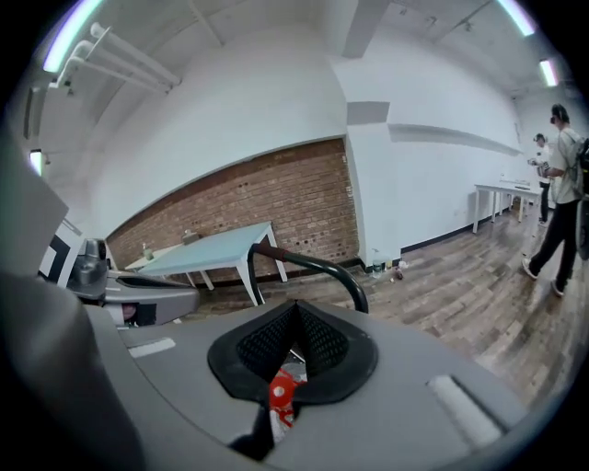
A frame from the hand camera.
Q: how much further is the point at 416,275 than the point at 306,261 from the cam
Answer in centimetres.
A: 76.8 centimetres.
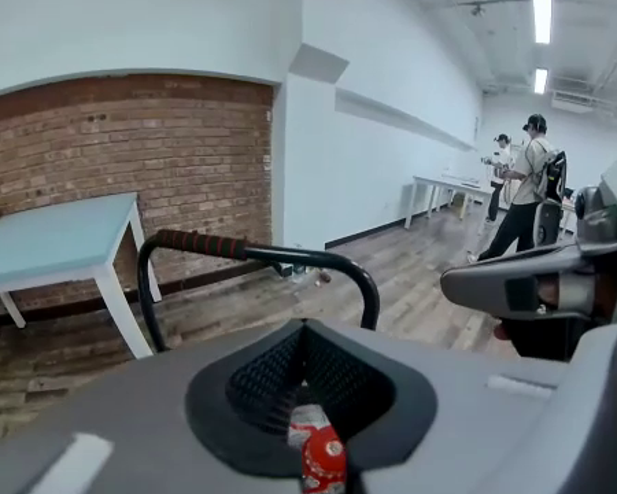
Q: how much further is the point at 213,139 than the point at 476,271 from the cam
Answer in centimetres.
A: 96.0 centimetres.
